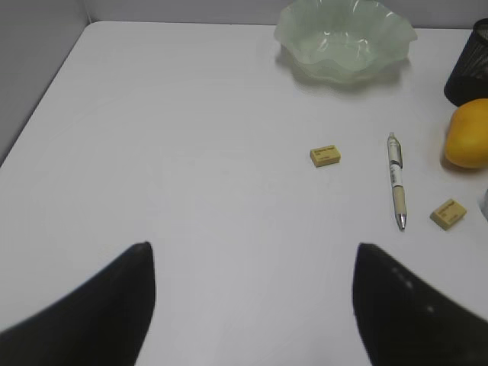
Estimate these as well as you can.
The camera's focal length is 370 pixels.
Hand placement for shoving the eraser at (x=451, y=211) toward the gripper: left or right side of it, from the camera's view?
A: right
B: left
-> A: right
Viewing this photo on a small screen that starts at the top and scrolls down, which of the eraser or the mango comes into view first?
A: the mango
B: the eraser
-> A: the mango
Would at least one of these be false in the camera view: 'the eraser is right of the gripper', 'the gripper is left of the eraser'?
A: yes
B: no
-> B: no
